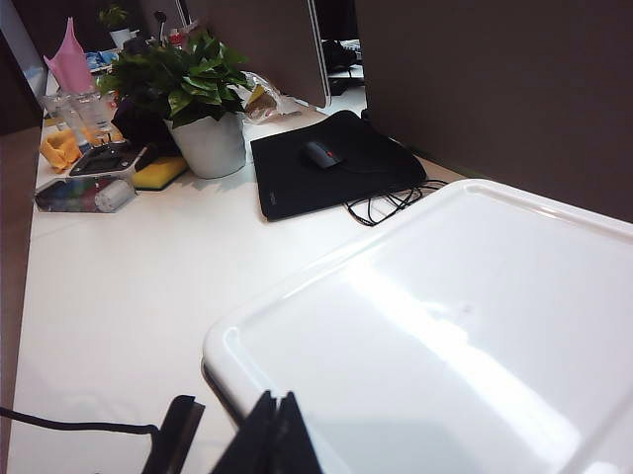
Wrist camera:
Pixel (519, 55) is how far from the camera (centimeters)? 57.2
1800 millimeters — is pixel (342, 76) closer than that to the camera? yes
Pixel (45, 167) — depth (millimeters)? 1172
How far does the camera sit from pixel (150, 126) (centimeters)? 100.4
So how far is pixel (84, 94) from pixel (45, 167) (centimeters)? 22.3
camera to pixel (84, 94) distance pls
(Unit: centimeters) 121.8
